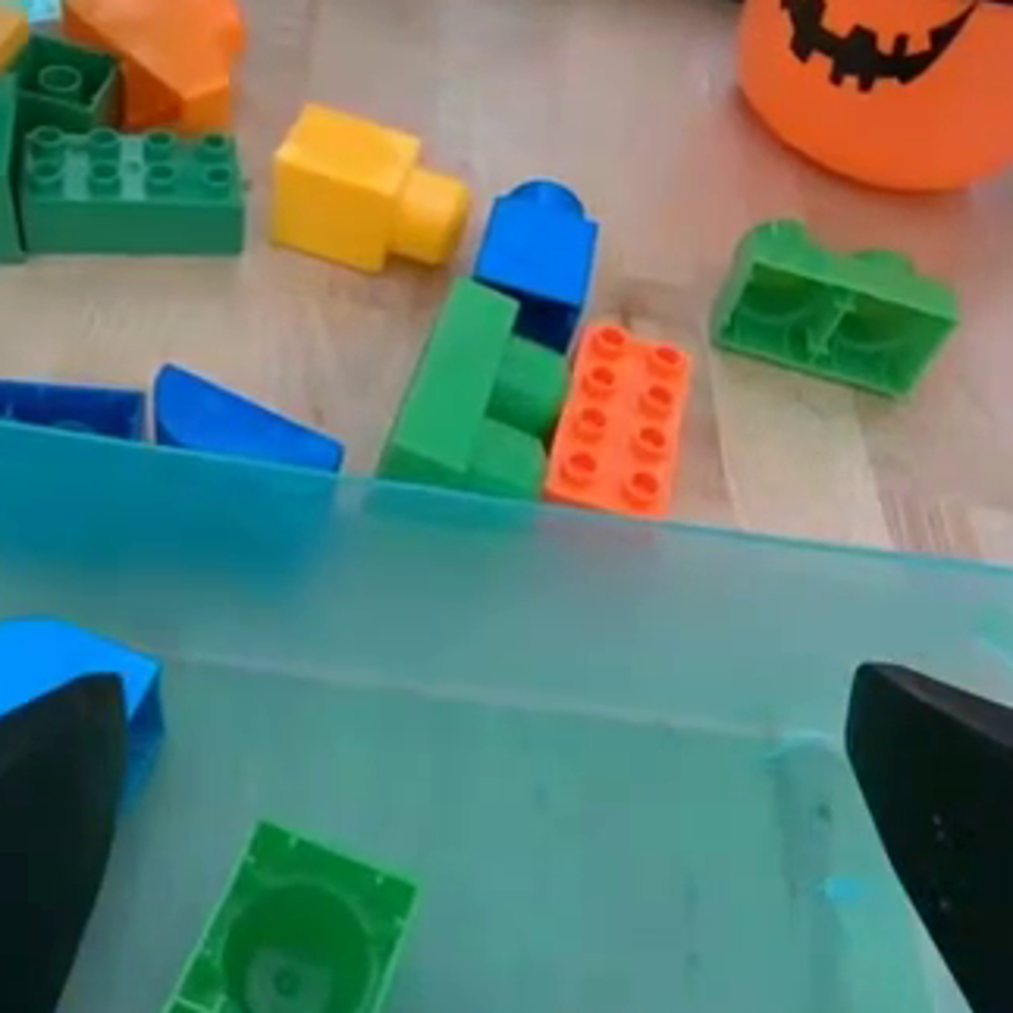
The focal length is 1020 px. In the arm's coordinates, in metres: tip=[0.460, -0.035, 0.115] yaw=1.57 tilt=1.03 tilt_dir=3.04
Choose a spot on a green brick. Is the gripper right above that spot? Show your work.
Green brick: at (286, 954)
Spot straight below the gripper: (372, 926)
Offset right in the image ≈ -0.013 m
Offset up in the image ≈ -0.001 m
Image right, in the arm's axes = (cos(yaw), sin(yaw)) = (cos(1.57), sin(1.57)) = (0.001, 1.000)
Image up, in the arm's axes = (-sin(yaw), cos(yaw)) = (-1.000, 0.001)
Move = offset right · image right + offset up · image up = -0.013 · (0.001, 1.000) + (-0.001) · (-1.000, 0.001) = (0.001, -0.013) m
New position = tip + move = (0.460, -0.035) + (0.001, -0.013) = (0.461, -0.048) m
Length of the move = √(0.001² + (-0.013)²) = 0.013 m
Lined up (within 0.02 m)? 0.013 < 0.02, so yes
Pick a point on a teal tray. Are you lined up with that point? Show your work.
Teal tray: at (694, 628)
Spot straight below the gripper: (372, 926)
Offset right in the image ≈ 0.071 m
Offset up in the image ≈ 0.066 m
Image right, in the arm's axes = (cos(yaw), sin(yaw)) = (cos(1.57), sin(1.57)) = (0.001, 1.000)
Image up, in the arm's axes = (-sin(yaw), cos(yaw)) = (-1.000, 0.001)
Move = offset right · image right + offset up · image up = 0.071 · (0.001, 1.000) + 0.066 · (-1.000, 0.001) = (-0.066, 0.071) m
New position = tip + move = (0.460, -0.035) + (-0.066, 0.071) = (0.394, 0.036) m
Length of the move = √((-0.066)² + 0.071²) = 0.097 m
Lined up (within 0.02 m)? 0.097 ≥ 0.02, so no
